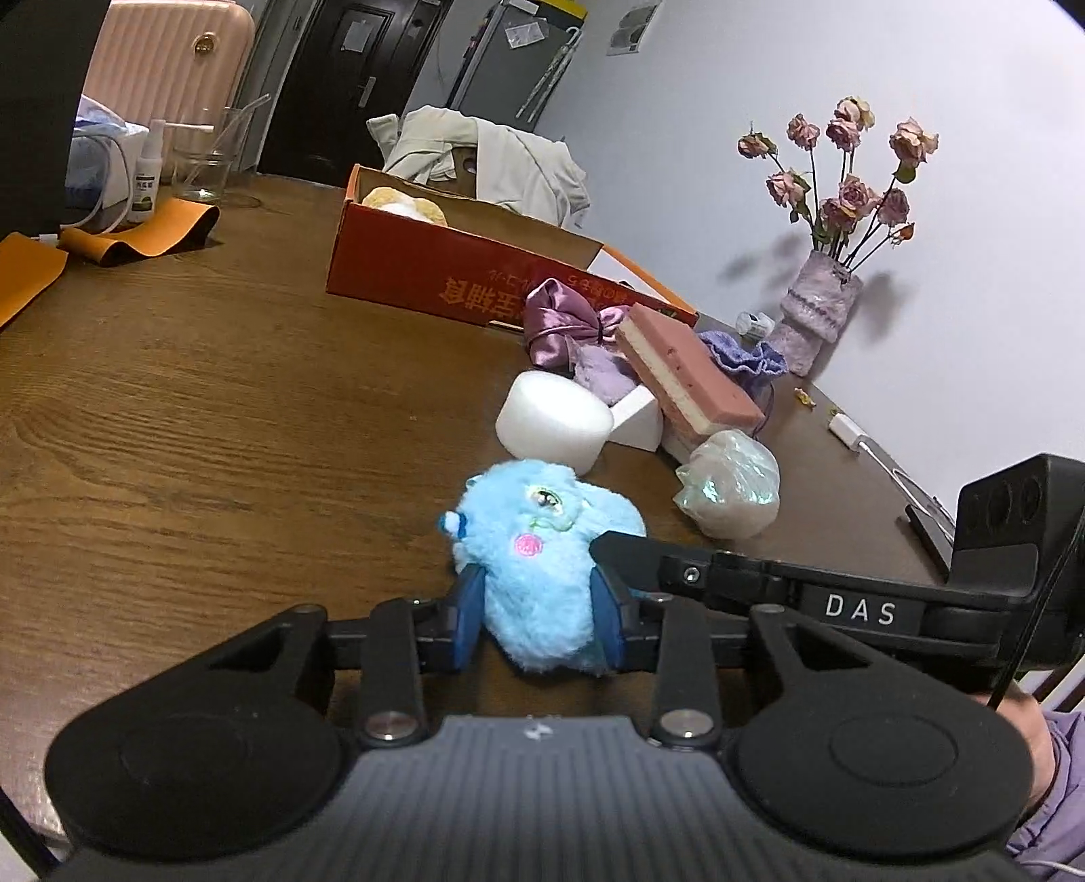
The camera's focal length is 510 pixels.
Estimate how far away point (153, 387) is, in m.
0.18
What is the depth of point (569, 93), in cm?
232.0
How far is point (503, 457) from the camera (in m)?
0.26
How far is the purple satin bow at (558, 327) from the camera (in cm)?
39.5
